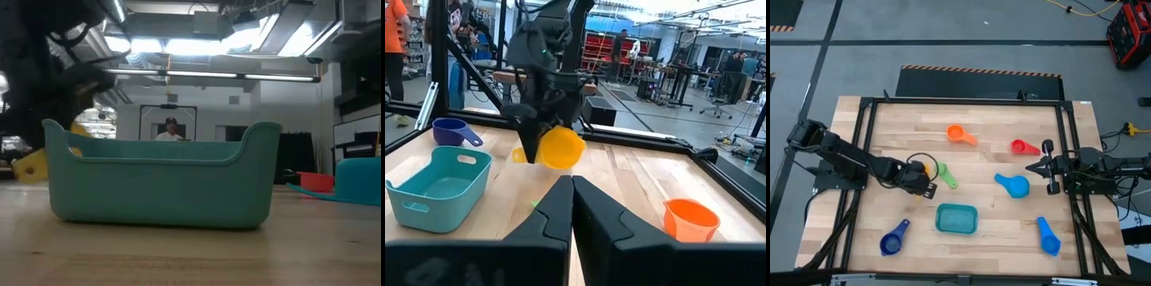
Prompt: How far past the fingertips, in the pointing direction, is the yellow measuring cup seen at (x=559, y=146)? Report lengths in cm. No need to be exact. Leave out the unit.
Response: 36

